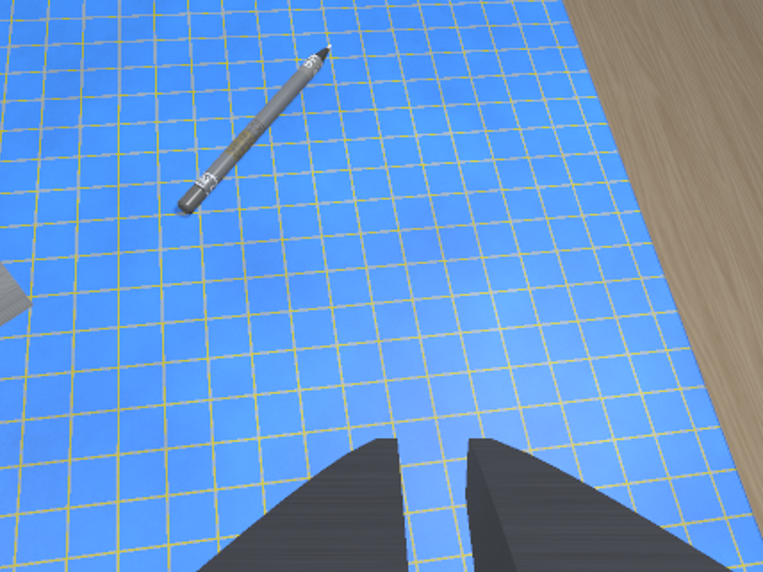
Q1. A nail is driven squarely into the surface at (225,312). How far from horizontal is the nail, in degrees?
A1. 90

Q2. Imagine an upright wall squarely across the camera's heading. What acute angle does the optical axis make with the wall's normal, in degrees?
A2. 62

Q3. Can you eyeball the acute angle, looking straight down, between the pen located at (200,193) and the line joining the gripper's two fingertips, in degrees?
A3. 59

